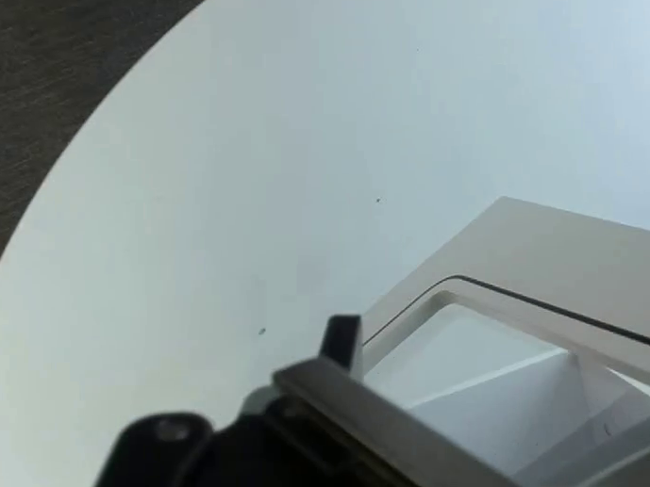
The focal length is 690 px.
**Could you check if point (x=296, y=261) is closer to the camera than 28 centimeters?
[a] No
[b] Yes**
[a] No

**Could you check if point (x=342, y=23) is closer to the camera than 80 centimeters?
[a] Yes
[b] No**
[a] Yes

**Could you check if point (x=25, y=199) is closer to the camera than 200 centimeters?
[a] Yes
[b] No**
[a] Yes

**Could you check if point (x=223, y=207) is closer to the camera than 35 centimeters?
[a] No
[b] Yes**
[a] No

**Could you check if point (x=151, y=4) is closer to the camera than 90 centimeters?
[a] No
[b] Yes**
[a] No

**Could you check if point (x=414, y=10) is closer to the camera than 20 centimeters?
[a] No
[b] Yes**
[a] No

